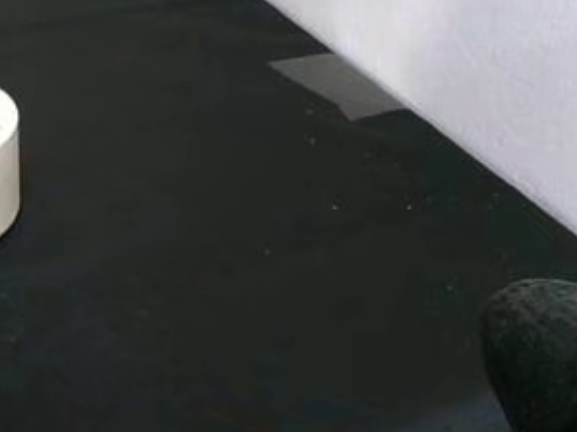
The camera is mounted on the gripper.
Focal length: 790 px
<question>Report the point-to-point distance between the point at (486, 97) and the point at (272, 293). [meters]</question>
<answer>around 0.177 metres</answer>
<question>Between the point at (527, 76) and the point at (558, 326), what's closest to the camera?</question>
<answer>the point at (558, 326)</answer>
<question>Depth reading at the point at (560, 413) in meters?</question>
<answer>around 0.084 metres</answer>
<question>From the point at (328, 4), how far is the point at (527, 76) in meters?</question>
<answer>around 0.150 metres</answer>
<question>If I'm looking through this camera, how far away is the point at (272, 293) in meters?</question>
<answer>around 0.264 metres</answer>
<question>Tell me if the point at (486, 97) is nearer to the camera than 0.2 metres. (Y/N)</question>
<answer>N</answer>
